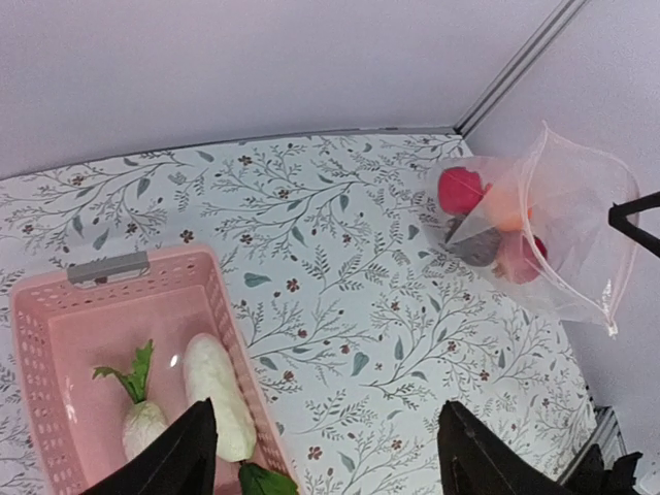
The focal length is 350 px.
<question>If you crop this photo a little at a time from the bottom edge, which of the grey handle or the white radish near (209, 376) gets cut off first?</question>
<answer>the white radish</answer>
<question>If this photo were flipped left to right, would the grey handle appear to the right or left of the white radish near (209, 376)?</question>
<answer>right</answer>
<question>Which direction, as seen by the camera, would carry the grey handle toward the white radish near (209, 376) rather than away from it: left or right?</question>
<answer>right</answer>
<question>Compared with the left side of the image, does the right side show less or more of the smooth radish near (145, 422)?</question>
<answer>less</answer>
